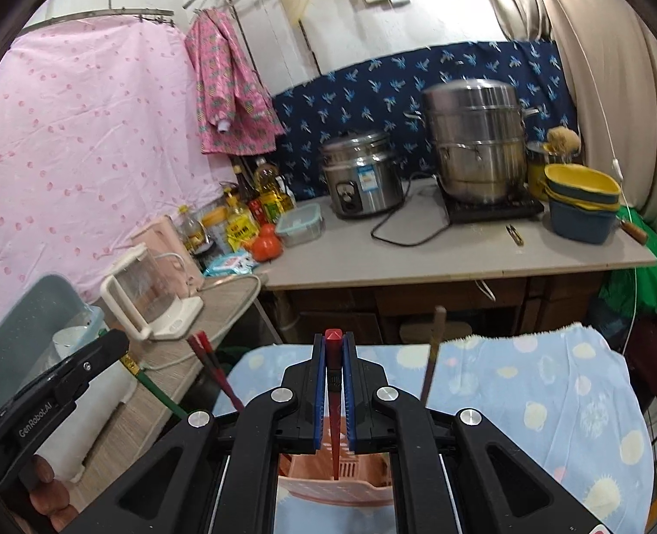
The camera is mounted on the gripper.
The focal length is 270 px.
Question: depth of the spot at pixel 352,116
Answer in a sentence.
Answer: The spot at pixel 352,116 sits 91.2 centimeters from the camera.

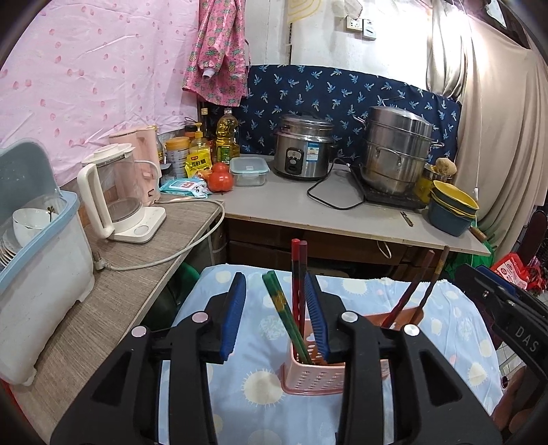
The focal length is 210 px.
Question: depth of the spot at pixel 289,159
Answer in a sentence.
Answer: The spot at pixel 289,159 sits 80.8 centimeters from the camera.

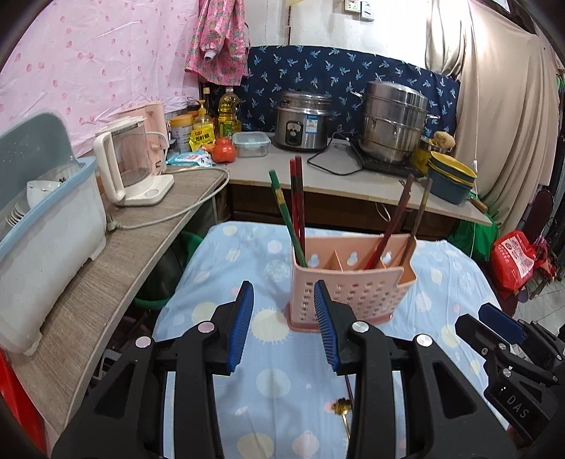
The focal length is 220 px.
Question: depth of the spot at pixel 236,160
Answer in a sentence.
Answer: The spot at pixel 236,160 sits 79.7 centimeters from the camera.

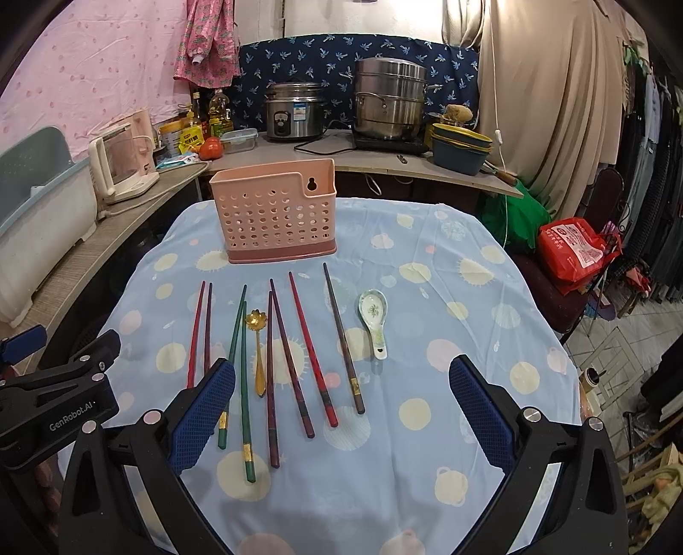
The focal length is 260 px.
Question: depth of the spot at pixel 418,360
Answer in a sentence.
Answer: The spot at pixel 418,360 sits 29.1 centimeters from the camera.

